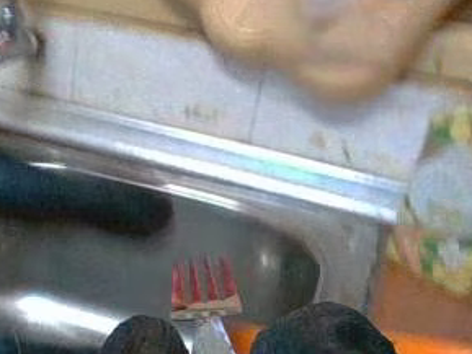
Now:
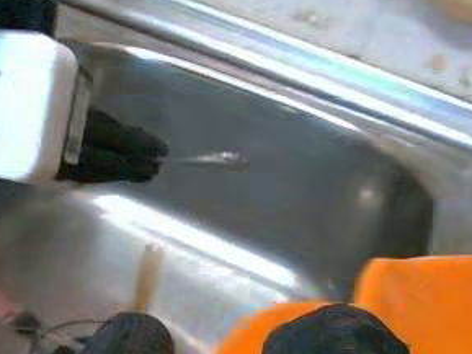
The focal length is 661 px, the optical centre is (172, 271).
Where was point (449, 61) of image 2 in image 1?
[329, 136]
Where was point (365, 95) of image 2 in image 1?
[257, 176]
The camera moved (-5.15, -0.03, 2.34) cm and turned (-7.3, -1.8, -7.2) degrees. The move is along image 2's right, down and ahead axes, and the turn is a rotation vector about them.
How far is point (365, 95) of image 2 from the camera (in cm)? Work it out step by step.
In image 1: (257, 176)
Lens distortion: small
With the camera's turn undone = (257, 176) rotated by (7.3, 1.8, 7.2) degrees = (298, 101)
Shift in x = 298 - 365 = -67 px
Pixels from centre = 298 - 172 = 126 px
Depth = (focal length · move right - pixels from centre · move ahead) / shift = (661 · (-5.15) - 126 · 2.34) / (-67) = (-3404.15 - 294.84) / (-67) = -3698.99 / (-67) = 55.2 cm
